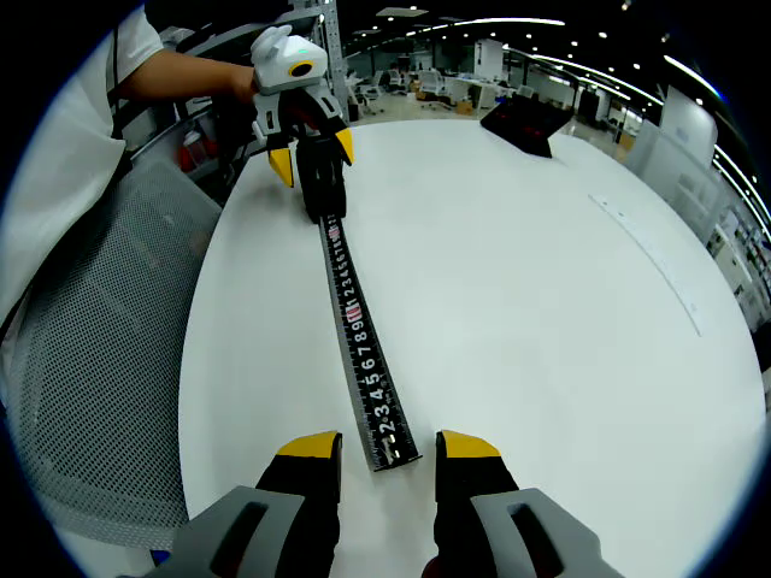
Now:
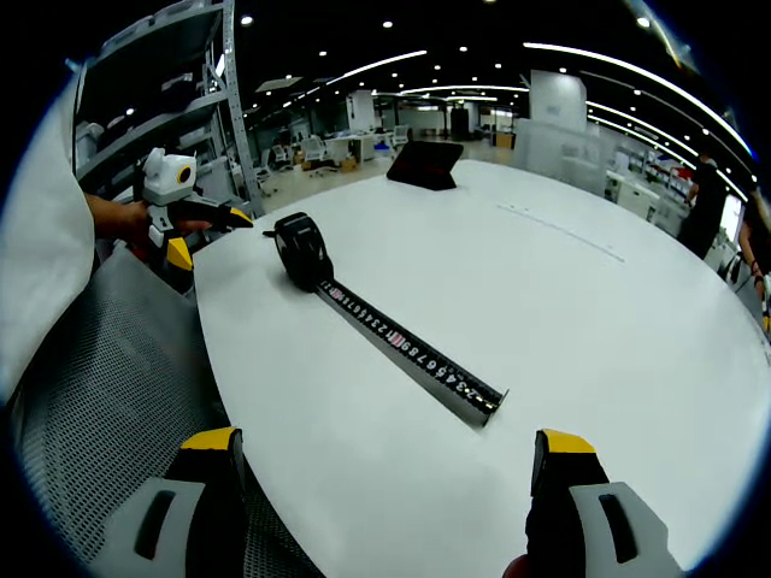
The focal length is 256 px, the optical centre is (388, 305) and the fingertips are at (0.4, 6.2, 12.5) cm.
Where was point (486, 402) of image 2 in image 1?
[396, 448]
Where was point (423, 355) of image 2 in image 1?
[367, 347]
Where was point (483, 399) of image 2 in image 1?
[395, 442]
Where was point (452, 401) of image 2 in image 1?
[361, 423]
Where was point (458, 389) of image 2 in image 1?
[375, 413]
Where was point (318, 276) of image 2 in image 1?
[327, 207]
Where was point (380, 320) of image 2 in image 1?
[351, 281]
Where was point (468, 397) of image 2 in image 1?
[378, 430]
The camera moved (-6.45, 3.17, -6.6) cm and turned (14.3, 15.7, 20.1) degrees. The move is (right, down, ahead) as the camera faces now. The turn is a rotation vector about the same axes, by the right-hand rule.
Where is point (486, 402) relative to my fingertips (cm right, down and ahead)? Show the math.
In image 1: (396, 448)
Lens distortion: noticeable, but triangulation still works here
Corrected for the turn = (396, 448) rotated by (-14.3, -15.7, -20.1) degrees = (393, 545)
Disparity in y = 545 - 402 = 143 px
Pixels from centre = 545 - 305 = 240 px
Depth = (focal length * move down - pixels from centre * move ahead) / disparity = (256 * 3.17 - 240 * (-6.6)) / 143 = (811.52 - (-1584)) / 143 = 2395.52 / 143 = 16.8 cm
Right of the camera: about 7.1 cm
Down from the camera: about 7.1 cm
Offset = (right, down, depth) - fingertips = (7.1, 7.1, 16.8) - (0.4, 6.2, 12.5) = (6.7, 0.9, 4.3) cm
Between the fingers? no
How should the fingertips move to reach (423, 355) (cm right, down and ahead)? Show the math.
In image 1: (367, 347)
Lens distortion: small
Corrected for the turn = (367, 347) rotated by (-14.3, -15.7, -20.1) degrees = (320, 439)
Disparity in x = 320 - 423 = -103 px
Pixels from centre = 320 - 388 = -68 px
Depth = (focal length * move right - pixels from centre * move ahead) / disparity = (256 * (-6.45) - (-68) * (-6.6)) / (-103) = (-1651.2 - 448.8) / (-103) = -2100 / (-103) = 20.4 cm
Right of the camera: about 2.9 cm
Down from the camera: about 4.1 cm
Offset = (right, down, depth) - fingertips = (2.9, 4.1, 20.4) - (0.4, 6.2, 12.5) = (2.5, -2.1, 7.9) cm
Between the fingers? no
